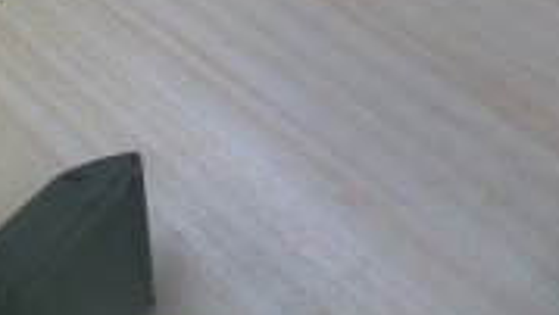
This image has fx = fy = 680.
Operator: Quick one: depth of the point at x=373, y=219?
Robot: about 10.8 centimetres
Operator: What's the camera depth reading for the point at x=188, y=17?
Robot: about 13.2 centimetres
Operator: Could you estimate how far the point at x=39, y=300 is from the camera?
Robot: about 6.4 centimetres
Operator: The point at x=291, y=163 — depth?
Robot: about 11.5 centimetres
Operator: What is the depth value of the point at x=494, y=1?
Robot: about 12.8 centimetres
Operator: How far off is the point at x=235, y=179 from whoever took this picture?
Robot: about 11.4 centimetres
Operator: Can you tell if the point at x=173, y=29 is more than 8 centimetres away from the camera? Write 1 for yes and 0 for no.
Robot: 1
